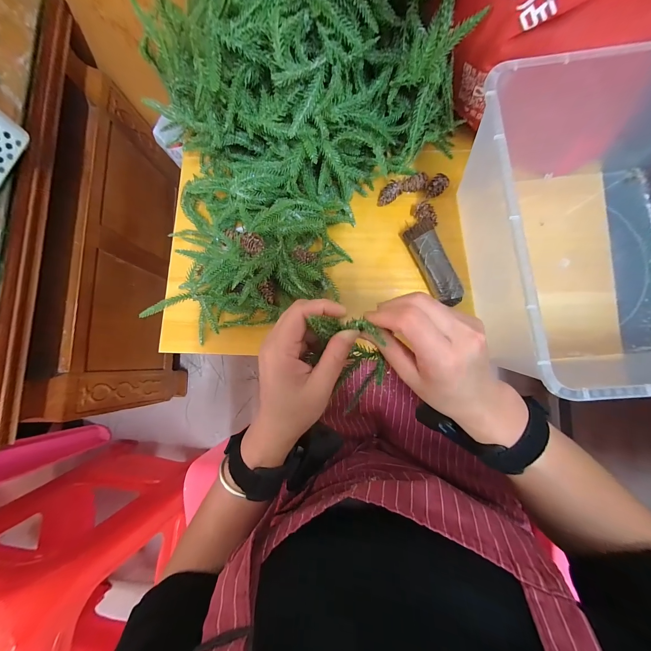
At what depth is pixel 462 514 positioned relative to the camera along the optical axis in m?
0.207

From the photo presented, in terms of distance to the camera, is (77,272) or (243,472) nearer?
(243,472)

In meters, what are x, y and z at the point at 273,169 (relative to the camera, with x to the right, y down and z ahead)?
(-0.064, -0.190, 0.337)

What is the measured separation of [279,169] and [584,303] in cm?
42.1

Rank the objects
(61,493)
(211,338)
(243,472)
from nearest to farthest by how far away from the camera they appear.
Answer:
(243,472) → (211,338) → (61,493)

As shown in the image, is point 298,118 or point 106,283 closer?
point 298,118

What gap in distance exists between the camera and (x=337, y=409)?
0.403 m

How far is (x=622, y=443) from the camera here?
2.535 ft

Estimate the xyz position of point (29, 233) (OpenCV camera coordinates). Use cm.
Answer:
(-46.6, -14.4, 43.5)

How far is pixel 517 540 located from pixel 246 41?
470 millimetres

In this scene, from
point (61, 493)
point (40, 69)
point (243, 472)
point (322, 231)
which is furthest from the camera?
point (61, 493)

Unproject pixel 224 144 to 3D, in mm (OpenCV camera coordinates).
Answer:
(-122, -219, 335)

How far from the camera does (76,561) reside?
1.495 ft

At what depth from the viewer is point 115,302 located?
622 mm

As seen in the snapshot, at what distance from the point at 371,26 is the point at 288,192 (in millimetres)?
170

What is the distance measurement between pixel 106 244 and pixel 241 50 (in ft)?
1.735

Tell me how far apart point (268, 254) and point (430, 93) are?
24.8cm

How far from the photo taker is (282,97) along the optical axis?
27.8 cm

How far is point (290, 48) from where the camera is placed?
9.82 inches

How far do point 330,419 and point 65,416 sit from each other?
1.608ft

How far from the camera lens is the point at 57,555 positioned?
1.472 ft

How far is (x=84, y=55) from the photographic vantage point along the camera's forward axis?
1.901ft

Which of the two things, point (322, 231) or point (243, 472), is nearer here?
point (243, 472)
